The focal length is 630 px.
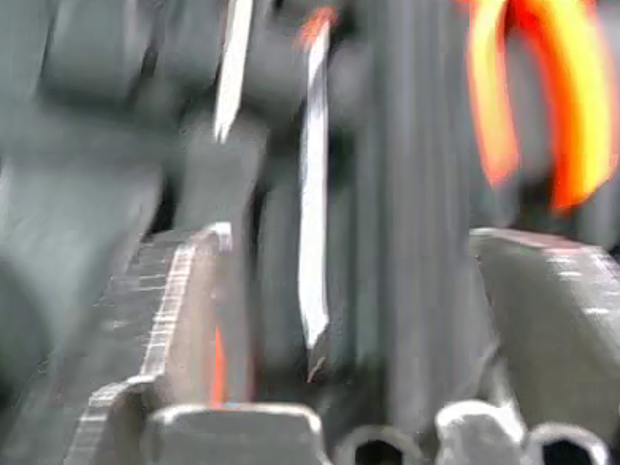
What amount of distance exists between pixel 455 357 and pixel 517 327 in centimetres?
5.6

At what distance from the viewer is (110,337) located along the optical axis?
2.75 inches

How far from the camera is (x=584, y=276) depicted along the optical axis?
0.08 m

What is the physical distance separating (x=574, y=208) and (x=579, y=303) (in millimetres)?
113

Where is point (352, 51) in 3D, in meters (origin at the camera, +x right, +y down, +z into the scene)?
(0.012, -0.052, 0.178)

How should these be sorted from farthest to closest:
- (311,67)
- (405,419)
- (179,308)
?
1. (311,67)
2. (405,419)
3. (179,308)

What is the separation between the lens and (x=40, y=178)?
0.14m

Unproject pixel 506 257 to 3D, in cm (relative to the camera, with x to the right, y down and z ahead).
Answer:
(3.2, 0.4, 10.1)

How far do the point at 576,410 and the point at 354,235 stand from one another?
8.8 centimetres

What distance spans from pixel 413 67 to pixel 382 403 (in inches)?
3.65

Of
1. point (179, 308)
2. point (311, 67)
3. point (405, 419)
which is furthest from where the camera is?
point (311, 67)

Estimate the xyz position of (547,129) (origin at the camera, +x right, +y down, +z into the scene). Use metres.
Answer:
(0.072, -0.031, 0.189)

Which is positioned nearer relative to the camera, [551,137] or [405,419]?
[405,419]

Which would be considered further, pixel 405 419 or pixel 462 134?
pixel 462 134

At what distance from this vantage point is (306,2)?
0.18 meters

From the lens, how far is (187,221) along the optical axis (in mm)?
144

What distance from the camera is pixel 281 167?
0.524 feet

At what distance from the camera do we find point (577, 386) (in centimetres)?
7.6

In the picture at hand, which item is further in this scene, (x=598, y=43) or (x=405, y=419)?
(x=598, y=43)

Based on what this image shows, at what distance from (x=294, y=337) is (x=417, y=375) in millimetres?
30

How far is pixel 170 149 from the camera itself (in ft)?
0.50

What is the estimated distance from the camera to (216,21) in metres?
0.17

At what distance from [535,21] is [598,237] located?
2.83 inches
